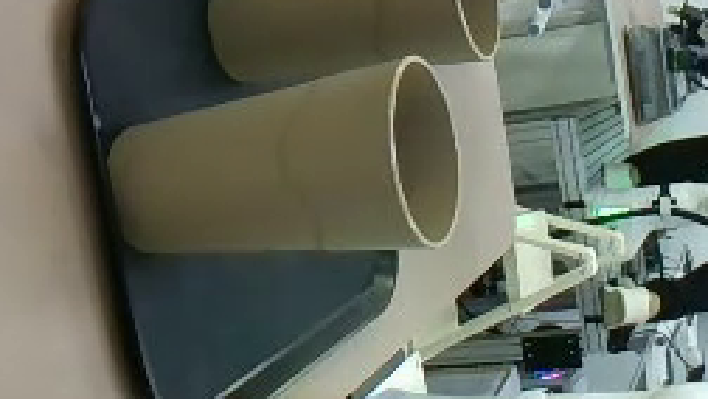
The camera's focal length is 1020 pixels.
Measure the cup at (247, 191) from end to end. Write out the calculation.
Actual size ≈ 16.2 cm
Opposite edges: (118, 221), (455, 144)
Size in pixels = √((455 - 118)² + (221 - 144)²) = 346 px
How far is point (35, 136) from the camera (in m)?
0.43
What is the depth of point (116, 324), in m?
0.48
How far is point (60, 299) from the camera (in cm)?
43.8
